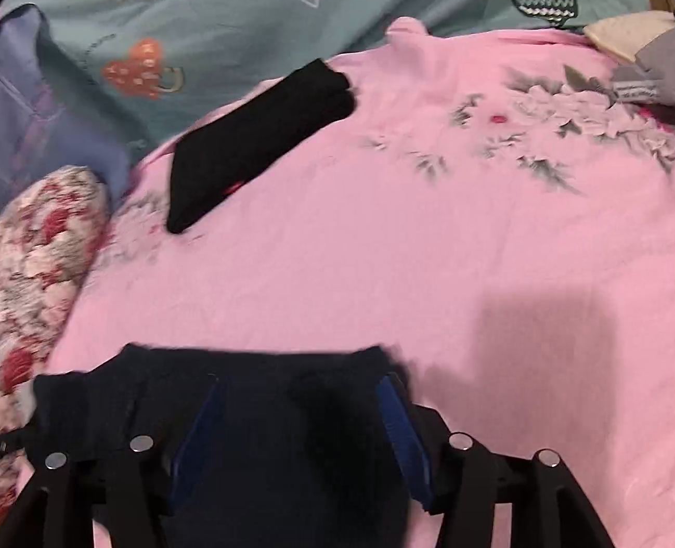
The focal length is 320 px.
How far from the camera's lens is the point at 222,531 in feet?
0.437

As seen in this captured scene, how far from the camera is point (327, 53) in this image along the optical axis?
1.425 feet

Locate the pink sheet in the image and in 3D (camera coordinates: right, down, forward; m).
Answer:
[464,246], at (0.089, -0.020, 0.211)

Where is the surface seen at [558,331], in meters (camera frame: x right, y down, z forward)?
(0.128, 0.030, 0.150)

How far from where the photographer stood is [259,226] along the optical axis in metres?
0.316

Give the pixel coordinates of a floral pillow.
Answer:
[27, 272]

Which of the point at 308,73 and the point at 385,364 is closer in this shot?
the point at 385,364

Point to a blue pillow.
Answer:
(12, 132)

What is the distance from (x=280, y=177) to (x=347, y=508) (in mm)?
325

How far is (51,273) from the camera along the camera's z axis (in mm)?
391

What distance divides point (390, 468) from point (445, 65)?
406 mm

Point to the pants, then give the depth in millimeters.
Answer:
(267, 480), 149 millimeters

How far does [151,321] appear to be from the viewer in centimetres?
30.3

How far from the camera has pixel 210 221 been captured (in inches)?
14.32

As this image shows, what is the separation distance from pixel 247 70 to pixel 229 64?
36 millimetres

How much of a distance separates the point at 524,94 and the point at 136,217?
23.57 inches

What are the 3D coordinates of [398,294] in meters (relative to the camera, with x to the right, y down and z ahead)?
(0.040, 0.013, 0.210)

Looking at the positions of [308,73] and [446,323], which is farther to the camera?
[308,73]

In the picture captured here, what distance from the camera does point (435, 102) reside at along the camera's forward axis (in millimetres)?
317

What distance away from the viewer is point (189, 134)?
0.481 m
